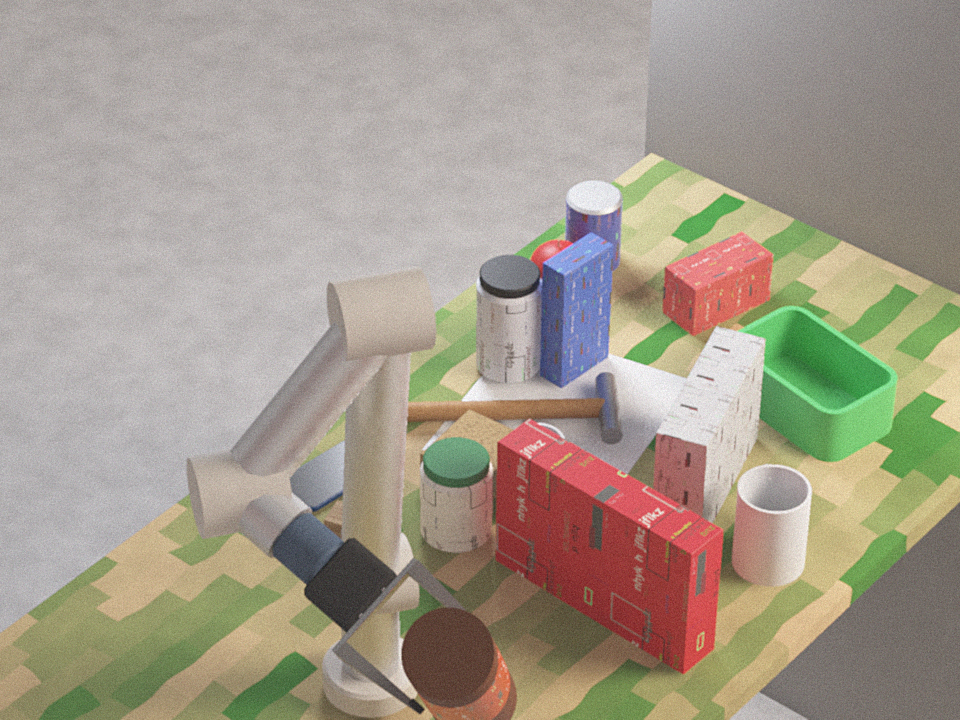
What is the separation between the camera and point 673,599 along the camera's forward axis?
343.7 centimetres

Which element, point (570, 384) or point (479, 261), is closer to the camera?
point (570, 384)

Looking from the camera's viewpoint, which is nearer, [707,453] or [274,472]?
[274,472]

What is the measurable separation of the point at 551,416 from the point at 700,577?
473 mm

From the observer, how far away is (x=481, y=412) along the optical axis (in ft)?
12.539

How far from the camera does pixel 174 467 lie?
513.6 cm

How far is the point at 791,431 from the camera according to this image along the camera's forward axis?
3.803 m

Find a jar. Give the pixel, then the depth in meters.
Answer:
[456, 495], 3.585 meters

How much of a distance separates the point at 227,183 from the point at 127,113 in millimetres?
310

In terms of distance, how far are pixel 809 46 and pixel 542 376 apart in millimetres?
562

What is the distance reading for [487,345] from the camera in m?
3.863

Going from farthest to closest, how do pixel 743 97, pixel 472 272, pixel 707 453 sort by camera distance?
pixel 472 272 > pixel 743 97 > pixel 707 453

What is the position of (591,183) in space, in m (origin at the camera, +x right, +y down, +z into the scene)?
(0.147, -0.232, 4.048)

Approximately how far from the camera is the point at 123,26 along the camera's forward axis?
6188 millimetres

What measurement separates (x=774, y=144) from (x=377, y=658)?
1080mm

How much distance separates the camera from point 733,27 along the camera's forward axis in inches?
160.33

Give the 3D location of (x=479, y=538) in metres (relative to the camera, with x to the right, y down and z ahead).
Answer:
(-0.001, 0.212, 3.641)

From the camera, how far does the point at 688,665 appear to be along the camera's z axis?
349.1cm
